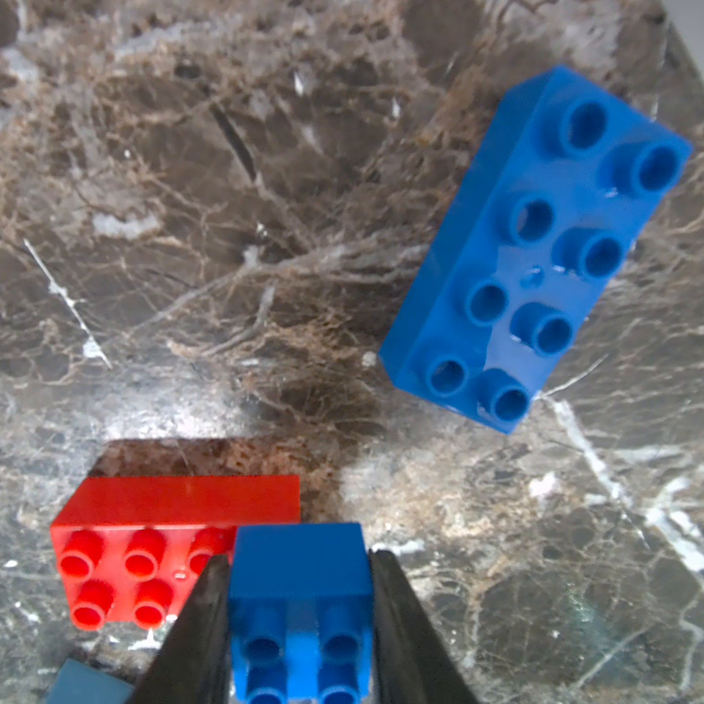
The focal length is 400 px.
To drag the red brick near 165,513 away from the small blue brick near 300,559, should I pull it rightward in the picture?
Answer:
no
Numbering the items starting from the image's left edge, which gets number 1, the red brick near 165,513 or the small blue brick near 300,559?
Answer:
the red brick
